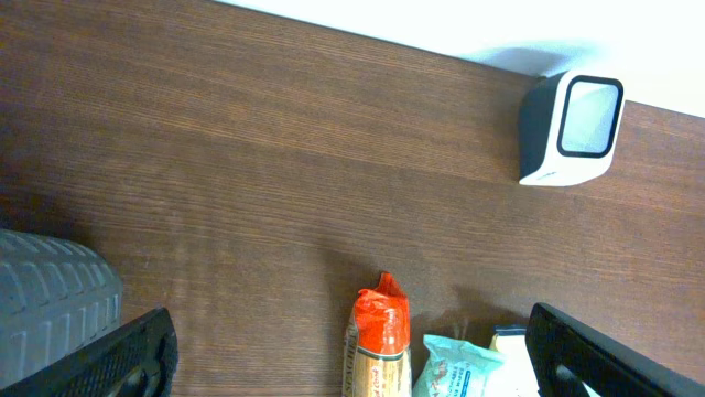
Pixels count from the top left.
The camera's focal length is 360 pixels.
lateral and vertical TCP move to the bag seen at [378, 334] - Right by 0.9in and down by 7.3in
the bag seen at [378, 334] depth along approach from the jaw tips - 6.8in
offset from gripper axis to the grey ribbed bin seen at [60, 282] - Left by 7.6in and down by 3.1in
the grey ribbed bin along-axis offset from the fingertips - 4.4in
